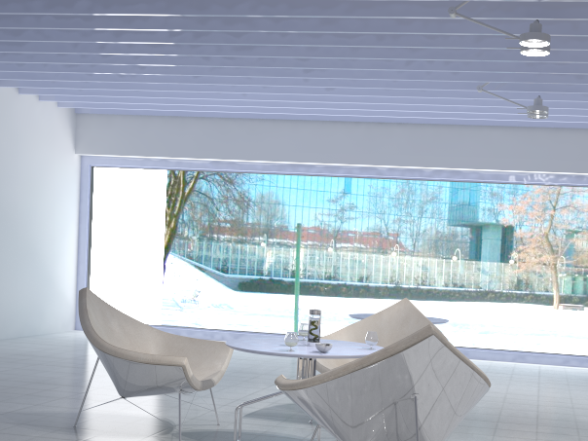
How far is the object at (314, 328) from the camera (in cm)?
443.7
